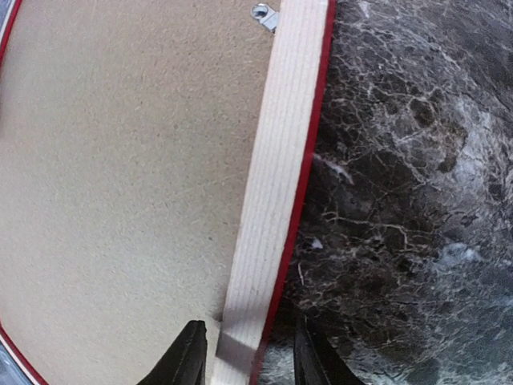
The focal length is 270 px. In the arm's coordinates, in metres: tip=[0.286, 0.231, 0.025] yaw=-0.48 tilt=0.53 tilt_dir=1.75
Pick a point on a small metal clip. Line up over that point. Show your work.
Small metal clip: at (262, 12)
Going straight down, the gripper lands at: (250, 332)
Error right in the image ≈ 0.005 m
Error up in the image ≈ 0.123 m
Image right, in the arm's axes = (cos(yaw), sin(yaw)) = (cos(-0.48), sin(-0.48)) = (0.887, -0.462)
Image up, in the arm's axes = (-sin(yaw), cos(yaw)) = (0.462, 0.887)
Move = error right × image right + error up × image up = 0.005 × (0.887, -0.462) + 0.123 × (0.462, 0.887) = (0.061, 0.107) m
Target = tip + move = (0.286, 0.231) + (0.061, 0.107) = (0.347, 0.338) m
Distance to move = √(0.061² + 0.107²) = 0.123 m
Lined up before moving (within 0.02 m)? 0.123 ≥ 0.02, so no
